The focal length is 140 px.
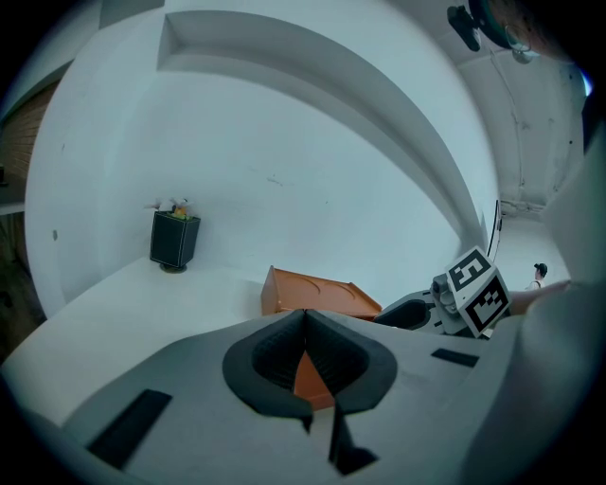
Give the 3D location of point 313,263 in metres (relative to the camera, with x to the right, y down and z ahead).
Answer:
(0.038, 0.078, 0.504)

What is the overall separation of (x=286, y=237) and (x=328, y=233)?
14.9 cm

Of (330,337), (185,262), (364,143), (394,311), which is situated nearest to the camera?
(330,337)

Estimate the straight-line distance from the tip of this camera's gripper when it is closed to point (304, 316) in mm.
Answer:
13

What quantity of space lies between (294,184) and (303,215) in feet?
0.337

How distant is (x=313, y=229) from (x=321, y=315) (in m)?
0.396

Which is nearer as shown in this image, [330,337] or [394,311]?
[330,337]

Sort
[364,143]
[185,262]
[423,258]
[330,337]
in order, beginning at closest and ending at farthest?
[330,337] → [185,262] → [364,143] → [423,258]

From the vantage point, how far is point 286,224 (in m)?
0.447

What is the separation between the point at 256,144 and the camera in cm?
36.9

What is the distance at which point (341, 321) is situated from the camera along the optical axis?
0.276 ft

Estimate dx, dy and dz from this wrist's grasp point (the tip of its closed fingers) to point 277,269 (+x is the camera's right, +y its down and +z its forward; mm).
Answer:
(-71, 15, 239)

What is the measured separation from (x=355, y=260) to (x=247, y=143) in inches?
22.39

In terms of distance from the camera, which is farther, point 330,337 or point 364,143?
point 364,143

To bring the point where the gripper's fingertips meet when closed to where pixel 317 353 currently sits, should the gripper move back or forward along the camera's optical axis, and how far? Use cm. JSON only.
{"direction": "back", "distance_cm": 2.6}

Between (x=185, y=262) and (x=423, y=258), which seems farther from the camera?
(x=423, y=258)

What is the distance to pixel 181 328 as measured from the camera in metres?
0.164

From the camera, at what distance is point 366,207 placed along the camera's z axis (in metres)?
0.531

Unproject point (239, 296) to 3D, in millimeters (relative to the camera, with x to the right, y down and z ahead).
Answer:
(-151, 130, 309)

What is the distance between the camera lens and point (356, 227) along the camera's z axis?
1.748 ft

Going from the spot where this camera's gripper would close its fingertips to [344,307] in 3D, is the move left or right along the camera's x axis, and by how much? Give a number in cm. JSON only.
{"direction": "right", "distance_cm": 8.0}

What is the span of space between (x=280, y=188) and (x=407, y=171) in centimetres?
63.2

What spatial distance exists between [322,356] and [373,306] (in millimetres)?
297

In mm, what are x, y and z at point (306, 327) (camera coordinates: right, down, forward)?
(2, 65, 99)

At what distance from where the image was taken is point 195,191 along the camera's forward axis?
1.132ft

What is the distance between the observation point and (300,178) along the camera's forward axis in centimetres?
43.1

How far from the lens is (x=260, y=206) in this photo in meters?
0.412
